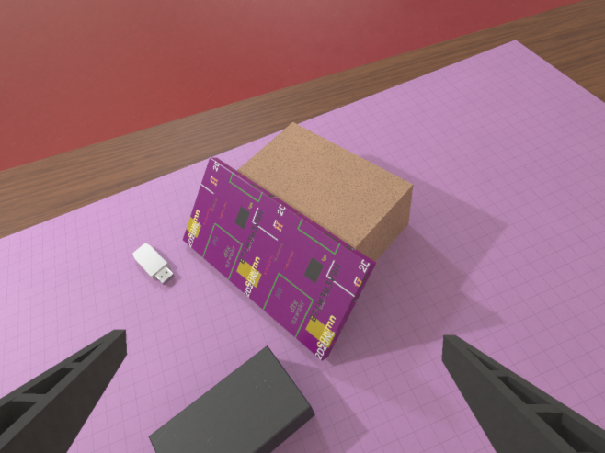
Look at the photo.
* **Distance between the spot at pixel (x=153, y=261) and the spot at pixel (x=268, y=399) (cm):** 17
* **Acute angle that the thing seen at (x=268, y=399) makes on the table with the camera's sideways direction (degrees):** 37
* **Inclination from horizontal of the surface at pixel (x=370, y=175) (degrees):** 0
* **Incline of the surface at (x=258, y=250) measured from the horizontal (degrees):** 46
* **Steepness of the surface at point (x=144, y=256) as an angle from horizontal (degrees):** 0
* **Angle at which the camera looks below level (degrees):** 55
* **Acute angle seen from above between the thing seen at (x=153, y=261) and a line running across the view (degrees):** 44
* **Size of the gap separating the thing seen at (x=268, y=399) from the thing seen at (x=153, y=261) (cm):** 11
